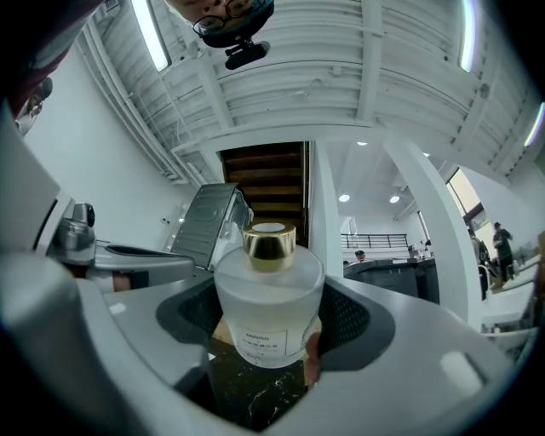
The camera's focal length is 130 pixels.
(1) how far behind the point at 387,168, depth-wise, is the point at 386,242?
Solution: Around 1.37 metres.
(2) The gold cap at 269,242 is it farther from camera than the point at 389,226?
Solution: No.
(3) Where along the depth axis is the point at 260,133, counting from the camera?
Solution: Around 1.39 metres.
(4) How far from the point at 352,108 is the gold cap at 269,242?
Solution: Around 1.90 metres.
